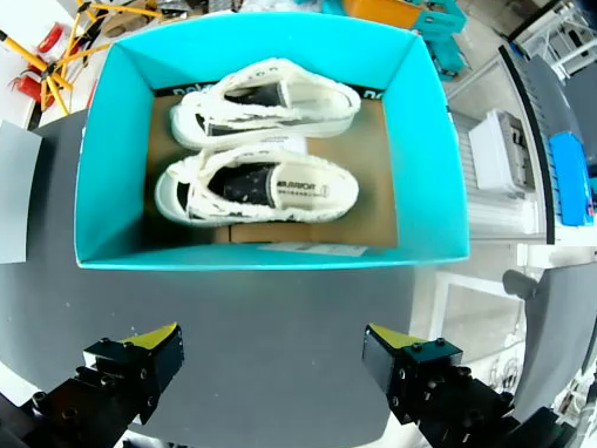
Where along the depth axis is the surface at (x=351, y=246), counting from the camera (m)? ~0.30 m
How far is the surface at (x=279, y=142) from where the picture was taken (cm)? ~35 cm
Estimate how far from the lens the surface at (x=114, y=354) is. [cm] ~6 cm
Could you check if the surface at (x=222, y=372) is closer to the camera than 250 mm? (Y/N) N
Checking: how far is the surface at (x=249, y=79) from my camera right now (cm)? ~27 cm
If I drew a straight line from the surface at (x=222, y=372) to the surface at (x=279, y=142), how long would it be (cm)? ~37 cm
